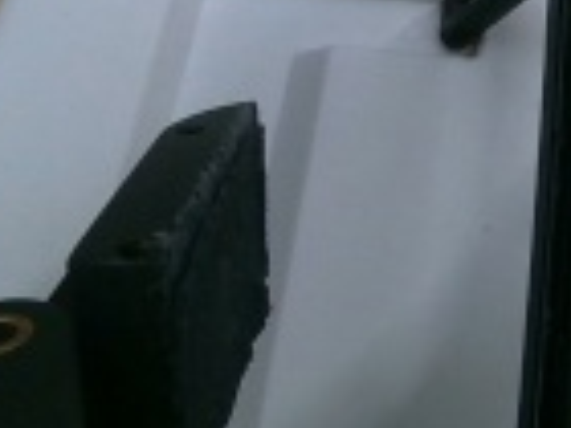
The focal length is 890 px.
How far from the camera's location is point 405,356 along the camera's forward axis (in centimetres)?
14.6

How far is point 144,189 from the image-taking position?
3.40 inches

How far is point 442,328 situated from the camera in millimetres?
146

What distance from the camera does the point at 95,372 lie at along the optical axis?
0.077 metres

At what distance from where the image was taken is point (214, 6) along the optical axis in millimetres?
175

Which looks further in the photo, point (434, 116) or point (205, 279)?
point (434, 116)

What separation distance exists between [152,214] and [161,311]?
1.0 centimetres

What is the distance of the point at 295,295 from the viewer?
15.1 cm

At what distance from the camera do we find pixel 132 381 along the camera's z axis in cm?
7.7

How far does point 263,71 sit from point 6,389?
109 mm

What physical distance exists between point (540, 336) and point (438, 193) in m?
0.053

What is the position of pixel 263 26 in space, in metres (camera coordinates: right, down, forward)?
(-0.004, -0.037, 0.172)

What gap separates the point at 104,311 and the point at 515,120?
0.101 meters

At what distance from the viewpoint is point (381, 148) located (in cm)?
15.7

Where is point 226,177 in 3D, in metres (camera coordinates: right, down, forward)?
(-0.006, -0.004, 0.091)

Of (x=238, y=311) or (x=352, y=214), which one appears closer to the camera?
(x=238, y=311)

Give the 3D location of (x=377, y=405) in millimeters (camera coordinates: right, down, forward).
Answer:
(15, 30, 144)

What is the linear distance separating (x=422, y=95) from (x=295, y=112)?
0.023 metres

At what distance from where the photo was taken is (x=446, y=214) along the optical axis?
0.499 ft

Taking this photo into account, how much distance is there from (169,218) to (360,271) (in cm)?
7.5

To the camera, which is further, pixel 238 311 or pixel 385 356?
pixel 385 356
